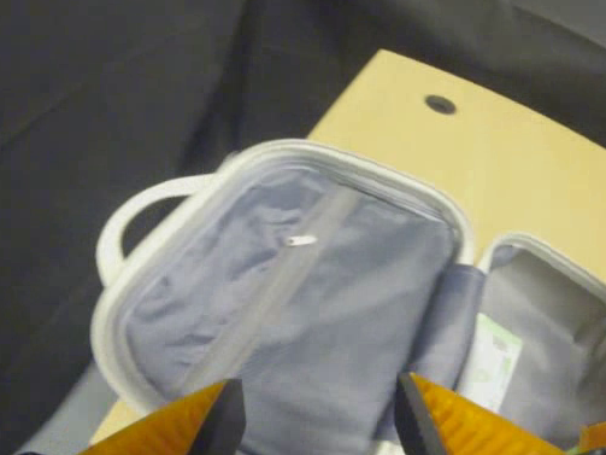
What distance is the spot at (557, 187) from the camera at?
546 millimeters

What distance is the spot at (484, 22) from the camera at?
775 millimeters

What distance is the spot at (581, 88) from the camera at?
756 millimeters

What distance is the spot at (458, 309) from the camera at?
283 millimeters

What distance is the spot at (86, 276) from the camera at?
895 millimeters

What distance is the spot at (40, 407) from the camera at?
819 millimeters

